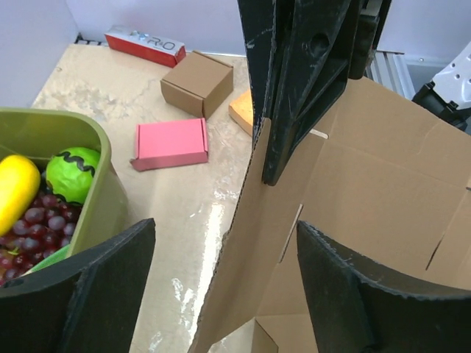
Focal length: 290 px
(1) Is the box located at (199, 84) narrow enough for a 20 cm grip? (yes/no)
Solution: Yes
(2) Give the horizontal direction the yellow mango-shaped fruit located at (20, 176) has to move in to be centred in the image.
Solution: Right
(3) As the camera sees it, how much left or right, up or down, and forward or back does the box located at (199, 84) need to travel to get to the yellow mango-shaped fruit located at (20, 176)?
Solution: 21.8 cm left, 18.0 cm down and 17.3 cm back
